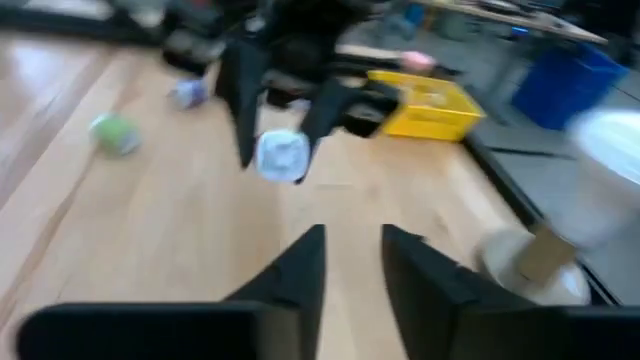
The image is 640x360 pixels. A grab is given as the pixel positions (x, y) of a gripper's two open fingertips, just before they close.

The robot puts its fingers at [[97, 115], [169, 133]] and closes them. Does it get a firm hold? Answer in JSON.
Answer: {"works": false, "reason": "misses"}

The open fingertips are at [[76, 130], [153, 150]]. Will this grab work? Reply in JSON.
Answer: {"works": true}

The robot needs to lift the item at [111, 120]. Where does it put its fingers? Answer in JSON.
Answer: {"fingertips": [[89, 133], [144, 144]]}

